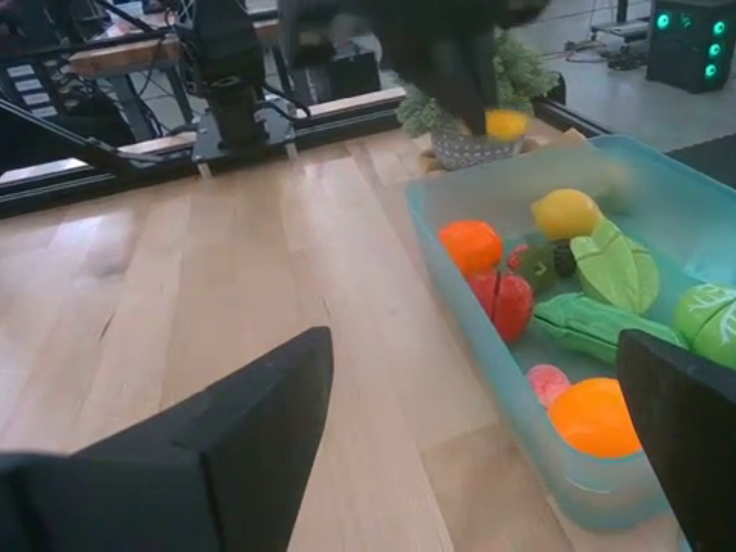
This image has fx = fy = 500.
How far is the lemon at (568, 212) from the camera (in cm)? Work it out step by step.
Actual size ≈ 4.8 cm
Edges: (535, 219), (598, 207)
Apparent size = √((598 − 535)² + (219 − 207)²) = 64 px
Depth = focal length × actual size ÷ apparent size = 500 × 4.8 ÷ 64 = 37.5 cm
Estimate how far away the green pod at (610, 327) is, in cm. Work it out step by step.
Actual size ≈ 3.1 cm
Edges: (599, 358), (618, 308)
Apparent size = √((618 − 599)² + (358 − 308)²) = 53 px
Depth = focal length × actual size ÷ apparent size = 500 × 3.1 ÷ 53 = 29.2 cm
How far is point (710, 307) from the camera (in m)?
0.263
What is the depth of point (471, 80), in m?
0.288
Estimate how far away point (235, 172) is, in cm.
61.8
